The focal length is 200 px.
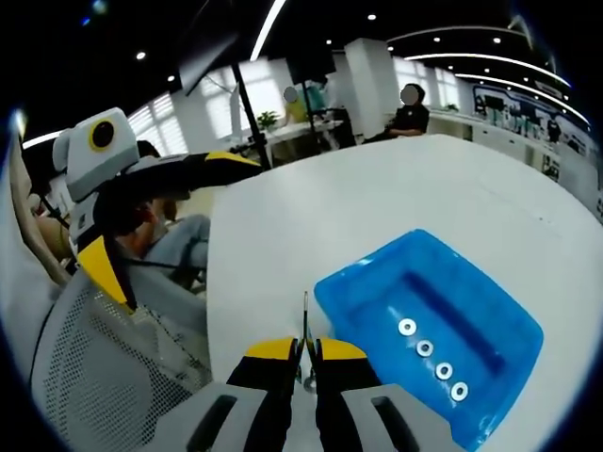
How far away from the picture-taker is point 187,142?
10.410ft

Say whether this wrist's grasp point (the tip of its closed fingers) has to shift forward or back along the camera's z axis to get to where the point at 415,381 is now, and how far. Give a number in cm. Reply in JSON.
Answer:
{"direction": "back", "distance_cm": 1.8}

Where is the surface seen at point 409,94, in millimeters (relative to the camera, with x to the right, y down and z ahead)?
(1001, -1394, 1302)

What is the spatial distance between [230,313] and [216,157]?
0.546ft

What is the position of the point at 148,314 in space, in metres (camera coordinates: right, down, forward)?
(-0.172, 0.081, 0.159)

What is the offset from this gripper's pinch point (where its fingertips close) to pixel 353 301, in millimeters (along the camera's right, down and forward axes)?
(42, -6, 47)

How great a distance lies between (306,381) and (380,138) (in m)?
2.140

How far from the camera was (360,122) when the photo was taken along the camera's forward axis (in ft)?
11.995

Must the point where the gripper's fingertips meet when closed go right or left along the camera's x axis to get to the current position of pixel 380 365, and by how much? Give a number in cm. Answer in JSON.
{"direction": "right", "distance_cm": 5.7}

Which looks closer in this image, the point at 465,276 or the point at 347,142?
the point at 465,276

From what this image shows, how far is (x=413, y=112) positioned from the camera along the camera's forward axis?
1.403m

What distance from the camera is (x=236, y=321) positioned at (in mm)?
198

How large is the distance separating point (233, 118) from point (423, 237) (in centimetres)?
98.4

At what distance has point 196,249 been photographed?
0.668 metres

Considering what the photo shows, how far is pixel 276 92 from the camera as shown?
3.212 metres

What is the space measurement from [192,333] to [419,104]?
218.8 centimetres

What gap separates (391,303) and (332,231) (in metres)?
0.148

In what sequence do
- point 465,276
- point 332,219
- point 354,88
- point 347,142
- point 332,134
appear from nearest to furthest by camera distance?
1. point 465,276
2. point 332,219
3. point 332,134
4. point 347,142
5. point 354,88

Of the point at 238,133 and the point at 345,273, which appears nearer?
the point at 345,273

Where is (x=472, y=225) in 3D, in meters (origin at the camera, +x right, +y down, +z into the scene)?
(0.260, -0.025, 0.224)

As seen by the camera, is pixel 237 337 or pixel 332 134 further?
pixel 332 134

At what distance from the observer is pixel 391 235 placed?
0.253 metres

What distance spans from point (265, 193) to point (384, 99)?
12.512ft

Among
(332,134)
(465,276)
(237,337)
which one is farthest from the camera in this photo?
(332,134)

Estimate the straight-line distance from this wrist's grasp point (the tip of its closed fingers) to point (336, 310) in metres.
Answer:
0.024

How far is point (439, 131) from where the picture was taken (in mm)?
2355

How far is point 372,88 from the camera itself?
8.852 ft
